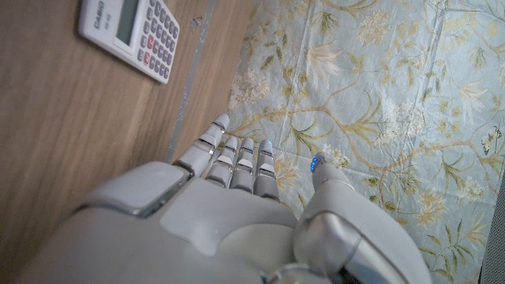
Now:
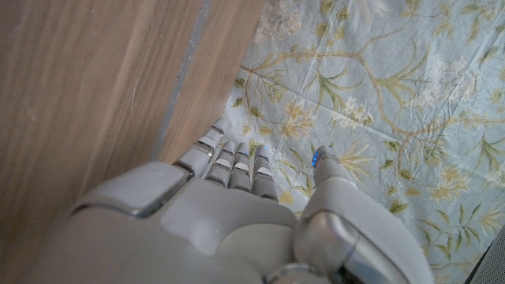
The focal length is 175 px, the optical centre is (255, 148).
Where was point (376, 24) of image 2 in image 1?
[333, 82]
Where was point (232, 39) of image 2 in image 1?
[208, 118]
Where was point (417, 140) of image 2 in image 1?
[392, 173]
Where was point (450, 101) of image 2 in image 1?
[409, 135]
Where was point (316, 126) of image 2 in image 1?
[299, 175]
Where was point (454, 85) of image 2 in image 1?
[409, 122]
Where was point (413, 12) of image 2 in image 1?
[360, 69]
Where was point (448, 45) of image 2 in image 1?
[395, 91]
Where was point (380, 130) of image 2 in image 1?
[358, 170]
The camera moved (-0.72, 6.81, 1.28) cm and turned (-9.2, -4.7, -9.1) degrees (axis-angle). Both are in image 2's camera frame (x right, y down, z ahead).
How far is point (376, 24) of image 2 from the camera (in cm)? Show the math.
Same point in image 1: (333, 82)
Lens distortion: small, but non-square pixels can throw off triangulation
Estimated depth ~ 40.8 cm
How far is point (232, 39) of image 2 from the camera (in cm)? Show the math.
Same point in image 1: (208, 118)
Lens distortion: small, but non-square pixels can throw off triangulation
Estimated depth ~ 34.2 cm
